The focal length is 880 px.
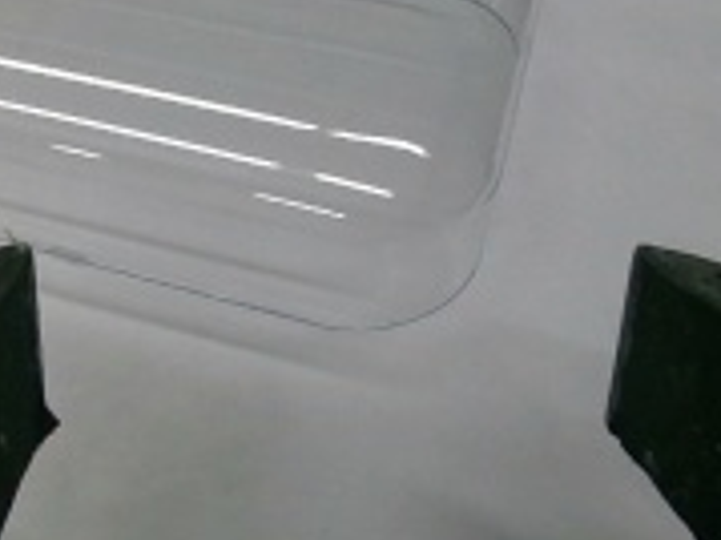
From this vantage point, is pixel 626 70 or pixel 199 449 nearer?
pixel 199 449

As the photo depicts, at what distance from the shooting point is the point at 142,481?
12.1cm

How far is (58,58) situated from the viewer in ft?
0.577

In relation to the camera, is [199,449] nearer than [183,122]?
Yes

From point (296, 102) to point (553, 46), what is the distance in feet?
0.187

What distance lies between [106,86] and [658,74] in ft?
0.367

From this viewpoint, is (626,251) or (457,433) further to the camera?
(626,251)

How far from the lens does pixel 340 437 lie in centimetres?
12.9

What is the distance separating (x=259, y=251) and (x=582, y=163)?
0.063 m

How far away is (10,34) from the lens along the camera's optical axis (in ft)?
0.590

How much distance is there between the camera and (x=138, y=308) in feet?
0.457

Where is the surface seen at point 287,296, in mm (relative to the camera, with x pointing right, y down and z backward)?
(-12, 4, -143)

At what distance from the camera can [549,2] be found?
20.0 cm

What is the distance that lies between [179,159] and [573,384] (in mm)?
79

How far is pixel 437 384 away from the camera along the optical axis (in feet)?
0.445

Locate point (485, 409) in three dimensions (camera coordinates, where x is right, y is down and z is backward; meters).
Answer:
(0.018, 0.021, -0.134)

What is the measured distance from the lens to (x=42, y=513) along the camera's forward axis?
11.7 cm

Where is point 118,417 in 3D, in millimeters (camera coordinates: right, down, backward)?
(-36, 22, -127)

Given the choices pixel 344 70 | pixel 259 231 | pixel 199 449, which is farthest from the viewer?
pixel 344 70

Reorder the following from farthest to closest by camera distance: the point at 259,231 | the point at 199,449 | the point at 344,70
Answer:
the point at 344,70
the point at 259,231
the point at 199,449

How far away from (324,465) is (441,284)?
0.038m

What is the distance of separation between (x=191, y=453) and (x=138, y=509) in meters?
0.011

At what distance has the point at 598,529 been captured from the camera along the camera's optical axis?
0.124 m
